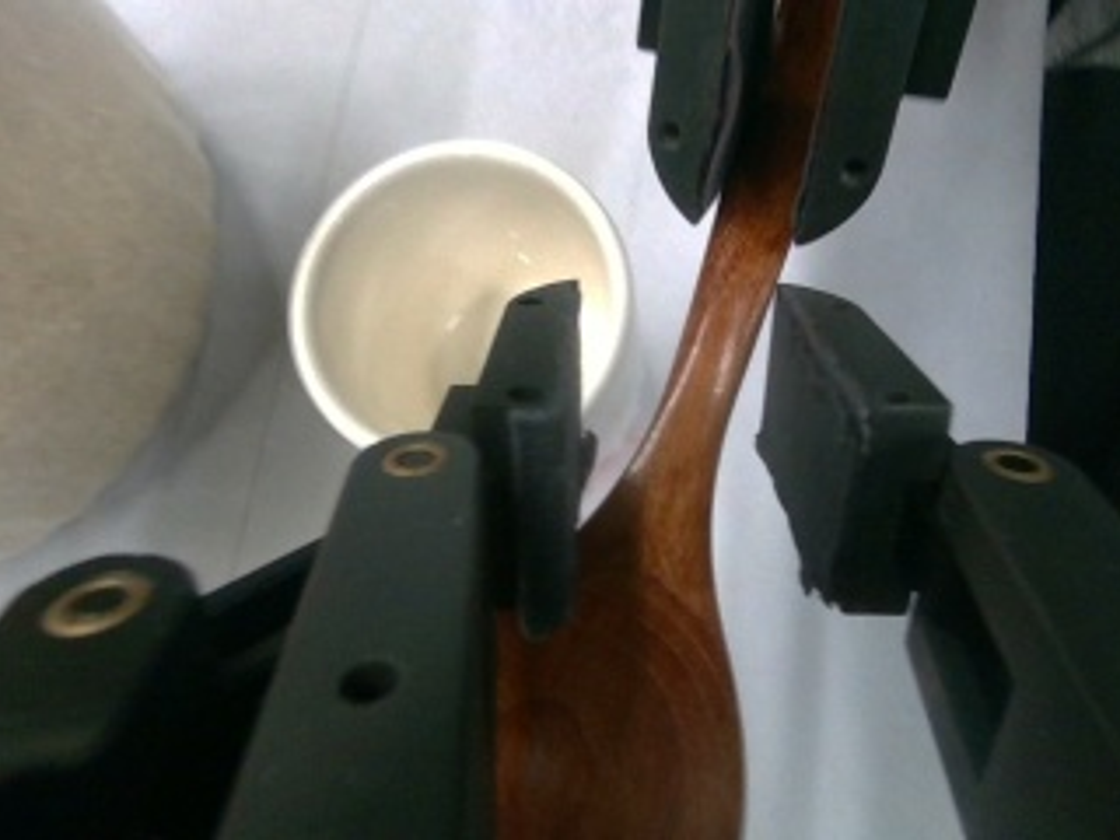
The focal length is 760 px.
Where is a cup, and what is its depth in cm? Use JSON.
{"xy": [425, 264], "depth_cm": 17.2}
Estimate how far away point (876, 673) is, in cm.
18.6
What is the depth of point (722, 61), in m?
0.10
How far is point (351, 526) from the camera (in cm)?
6.4
